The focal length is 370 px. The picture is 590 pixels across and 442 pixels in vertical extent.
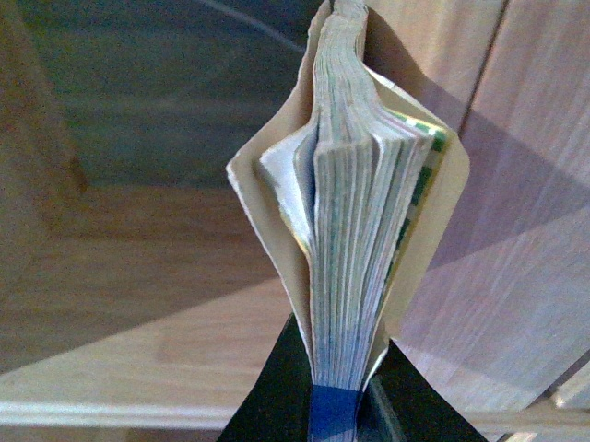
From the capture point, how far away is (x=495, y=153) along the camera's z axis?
140mm

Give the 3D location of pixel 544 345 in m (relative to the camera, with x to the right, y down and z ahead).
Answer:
(0.158, 0.076, 0.230)

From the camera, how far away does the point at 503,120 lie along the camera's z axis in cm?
13.1

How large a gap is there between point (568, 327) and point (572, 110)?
0.490 feet

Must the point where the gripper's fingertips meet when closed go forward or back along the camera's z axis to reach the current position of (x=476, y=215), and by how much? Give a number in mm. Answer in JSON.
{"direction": "forward", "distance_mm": 62}

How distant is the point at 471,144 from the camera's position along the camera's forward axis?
138 millimetres

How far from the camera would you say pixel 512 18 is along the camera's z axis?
0.109 meters

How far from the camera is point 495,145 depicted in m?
0.138

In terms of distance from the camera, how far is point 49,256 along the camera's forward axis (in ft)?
1.244

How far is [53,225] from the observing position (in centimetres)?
38.7

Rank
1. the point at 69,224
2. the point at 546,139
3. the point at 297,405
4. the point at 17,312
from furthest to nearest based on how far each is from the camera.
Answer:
the point at 69,224
the point at 17,312
the point at 546,139
the point at 297,405

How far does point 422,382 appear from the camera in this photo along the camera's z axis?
0.224ft

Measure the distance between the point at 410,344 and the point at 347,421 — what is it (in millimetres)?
174

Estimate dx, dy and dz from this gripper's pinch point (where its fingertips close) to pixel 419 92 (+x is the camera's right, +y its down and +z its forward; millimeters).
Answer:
(36, -69, 28)

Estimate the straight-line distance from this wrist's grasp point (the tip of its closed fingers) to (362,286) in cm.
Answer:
3.5

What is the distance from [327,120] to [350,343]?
4.3 cm

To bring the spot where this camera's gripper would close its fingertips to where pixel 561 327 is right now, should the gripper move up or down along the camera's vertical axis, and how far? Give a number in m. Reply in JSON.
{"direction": "down", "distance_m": 0.038}

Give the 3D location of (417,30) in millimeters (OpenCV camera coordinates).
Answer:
(39, -62, 116)

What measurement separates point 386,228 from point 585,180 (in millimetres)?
132

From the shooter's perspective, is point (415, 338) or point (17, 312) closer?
point (415, 338)

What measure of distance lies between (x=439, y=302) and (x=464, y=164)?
0.497 feet

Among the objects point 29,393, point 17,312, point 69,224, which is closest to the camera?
point 29,393

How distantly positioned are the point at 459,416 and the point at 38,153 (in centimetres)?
42.8

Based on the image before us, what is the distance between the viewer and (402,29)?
0.118 metres

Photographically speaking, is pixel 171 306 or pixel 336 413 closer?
pixel 336 413

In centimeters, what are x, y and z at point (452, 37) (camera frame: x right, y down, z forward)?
(4.9, -5.9, 11.3)

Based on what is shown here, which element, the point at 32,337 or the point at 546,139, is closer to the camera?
the point at 546,139
